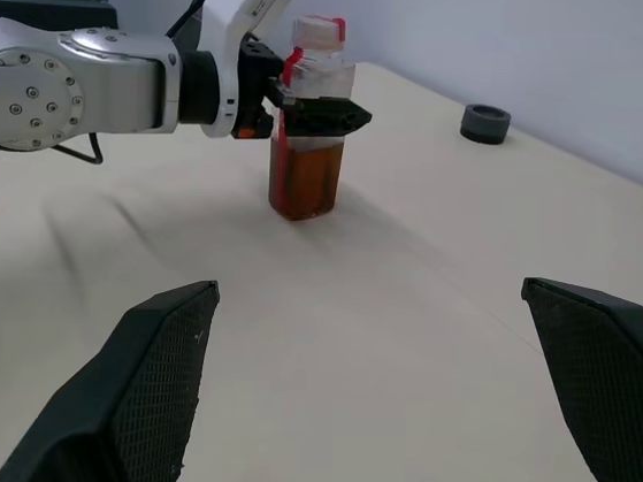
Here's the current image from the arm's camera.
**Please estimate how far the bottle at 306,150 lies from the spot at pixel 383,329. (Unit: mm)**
About 159 mm.

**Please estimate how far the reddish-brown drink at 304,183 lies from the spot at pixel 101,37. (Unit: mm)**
About 178 mm.

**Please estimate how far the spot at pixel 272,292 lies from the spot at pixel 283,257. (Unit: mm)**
About 44 mm.

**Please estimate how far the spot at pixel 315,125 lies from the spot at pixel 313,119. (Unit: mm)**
About 6 mm.

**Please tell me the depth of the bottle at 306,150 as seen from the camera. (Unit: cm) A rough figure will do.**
37 cm or so.

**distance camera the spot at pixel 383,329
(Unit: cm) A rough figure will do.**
Depth: 30 cm.

